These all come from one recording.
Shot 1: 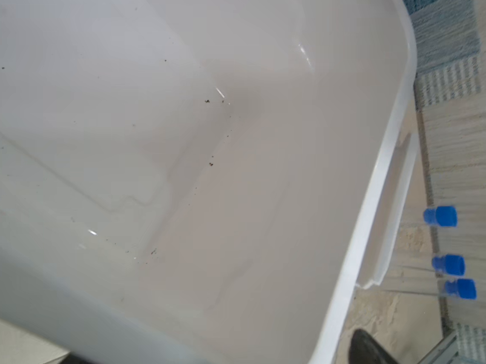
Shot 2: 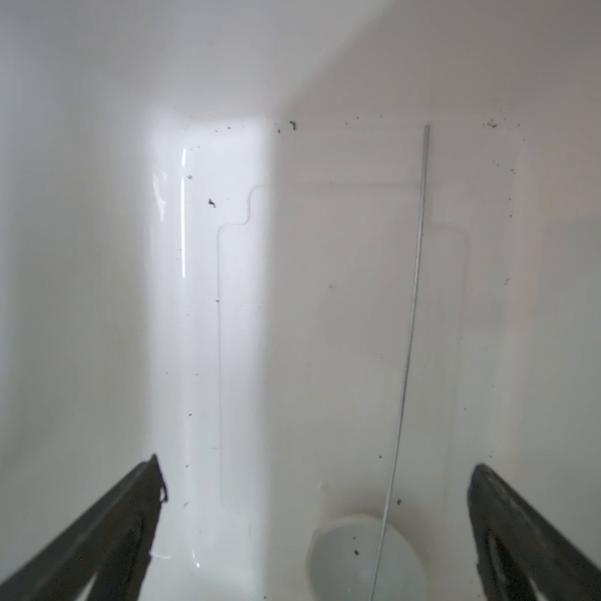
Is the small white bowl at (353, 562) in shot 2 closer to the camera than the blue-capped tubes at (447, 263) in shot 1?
yes

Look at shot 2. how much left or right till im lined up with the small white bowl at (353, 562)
2.5 cm right

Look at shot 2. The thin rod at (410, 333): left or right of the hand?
right

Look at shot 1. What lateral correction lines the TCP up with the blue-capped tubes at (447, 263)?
18.0 cm right

